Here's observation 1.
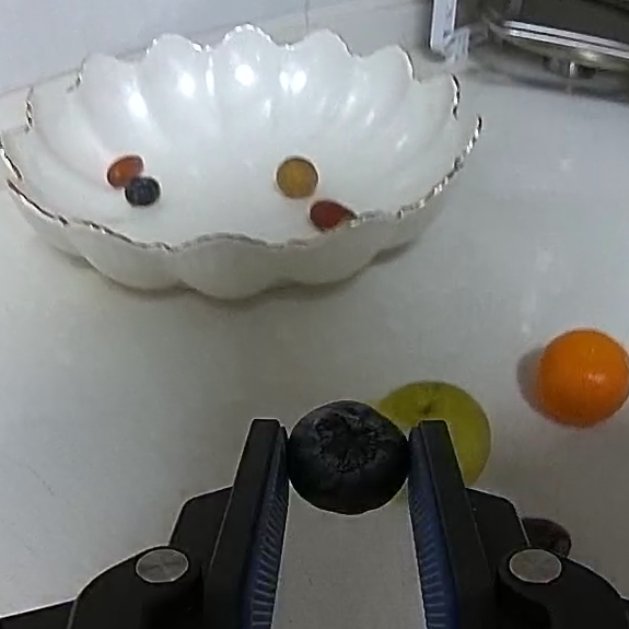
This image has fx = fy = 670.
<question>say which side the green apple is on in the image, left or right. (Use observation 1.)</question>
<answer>Right.</answer>
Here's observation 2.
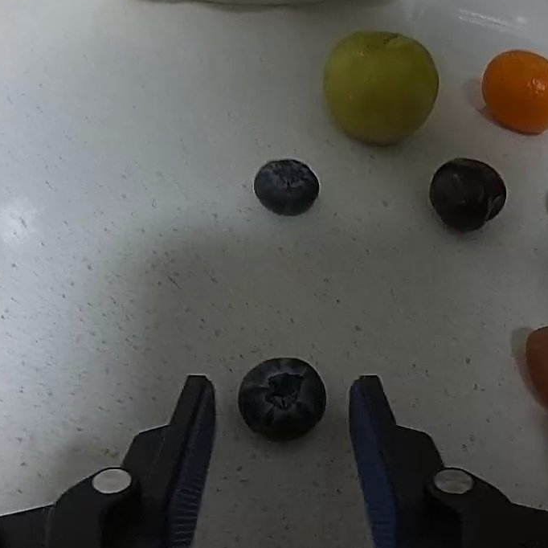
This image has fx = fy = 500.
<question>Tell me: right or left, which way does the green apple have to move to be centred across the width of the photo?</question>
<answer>Left.</answer>
